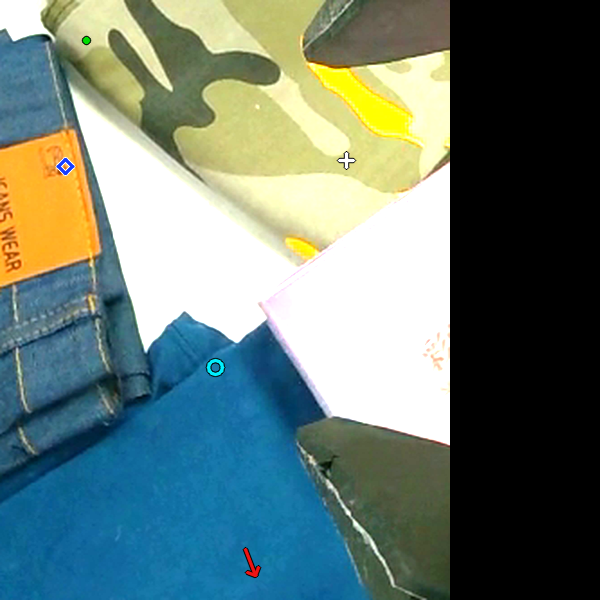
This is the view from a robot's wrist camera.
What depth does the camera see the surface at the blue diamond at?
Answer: 13.1 inches.
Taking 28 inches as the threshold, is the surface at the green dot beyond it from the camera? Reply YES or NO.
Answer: NO.
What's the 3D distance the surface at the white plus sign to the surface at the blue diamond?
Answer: 5.3 inches.
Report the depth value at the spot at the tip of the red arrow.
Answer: 11.6 inches.
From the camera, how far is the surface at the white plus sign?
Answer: 13.1 inches.
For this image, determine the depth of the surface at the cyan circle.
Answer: 12.3 inches.
